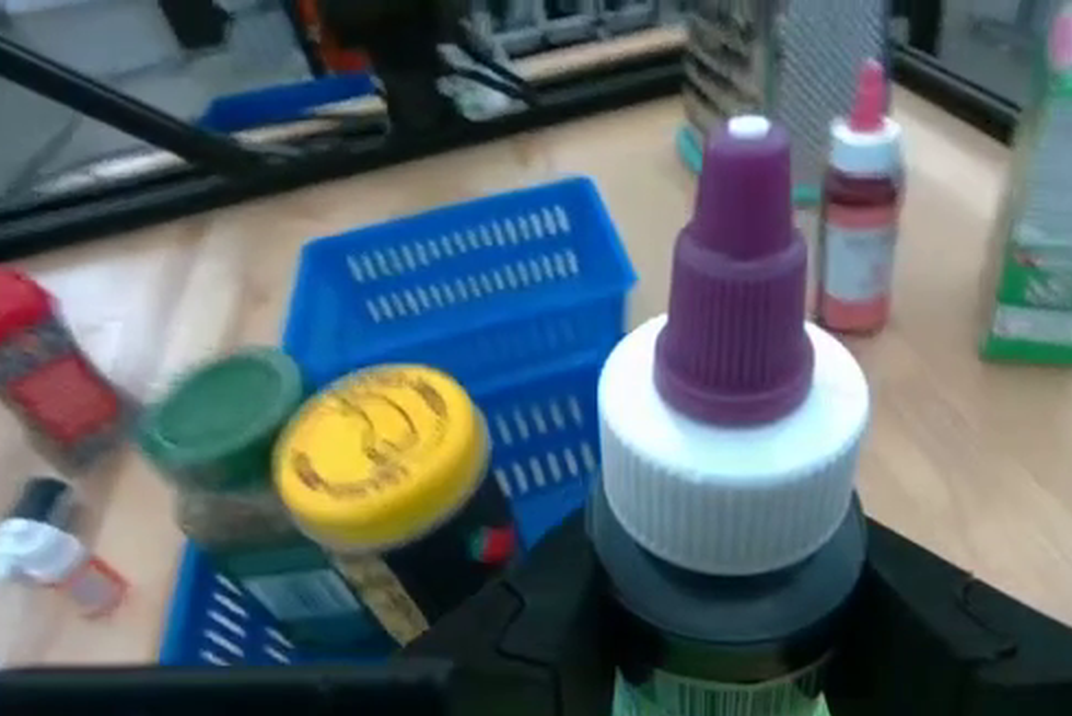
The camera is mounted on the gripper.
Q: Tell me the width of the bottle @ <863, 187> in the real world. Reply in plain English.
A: In reality, the bottle @ <863, 187> is 0.032 metres wide.
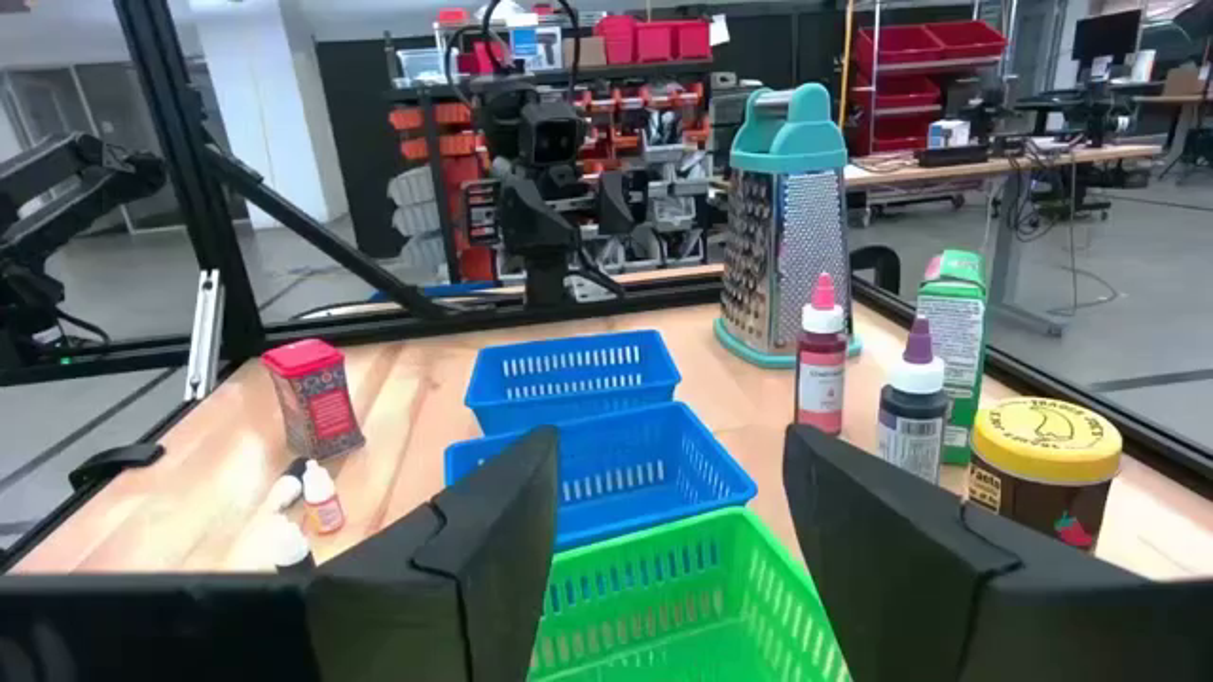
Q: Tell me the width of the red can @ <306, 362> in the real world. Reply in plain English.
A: In reality, the red can @ <306, 362> is 0.053 metres wide.
